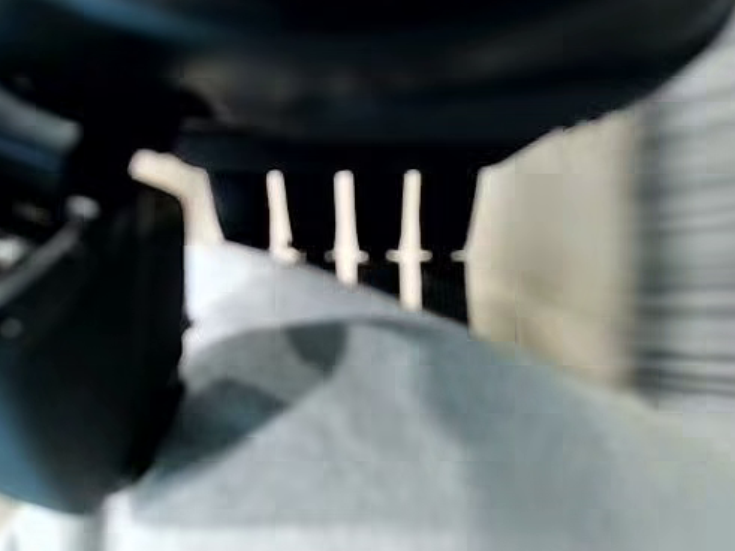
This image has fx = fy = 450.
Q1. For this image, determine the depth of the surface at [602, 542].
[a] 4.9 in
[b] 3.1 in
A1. a

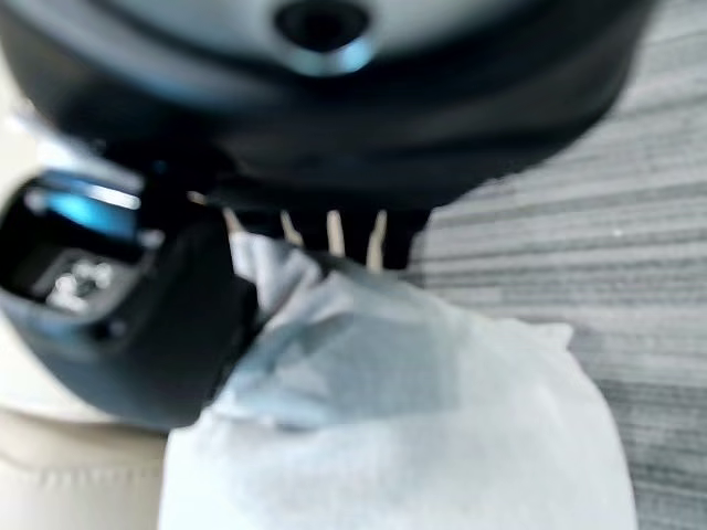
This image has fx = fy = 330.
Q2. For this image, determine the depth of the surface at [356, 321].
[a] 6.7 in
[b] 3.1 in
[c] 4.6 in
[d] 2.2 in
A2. c

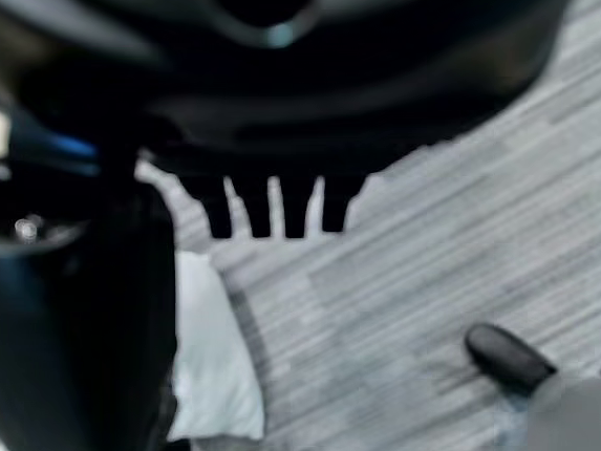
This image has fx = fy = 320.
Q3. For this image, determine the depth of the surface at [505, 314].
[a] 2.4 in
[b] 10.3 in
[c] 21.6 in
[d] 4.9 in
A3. c

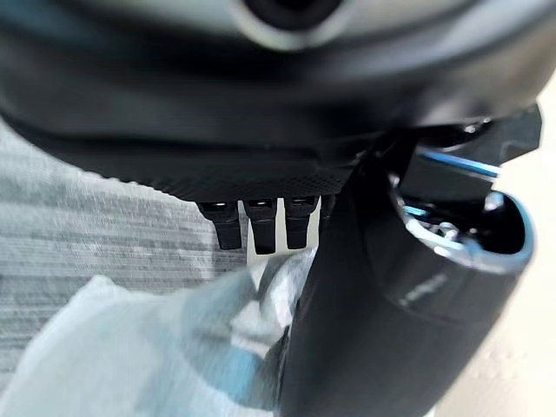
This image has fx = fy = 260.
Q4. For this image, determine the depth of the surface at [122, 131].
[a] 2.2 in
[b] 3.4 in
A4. a

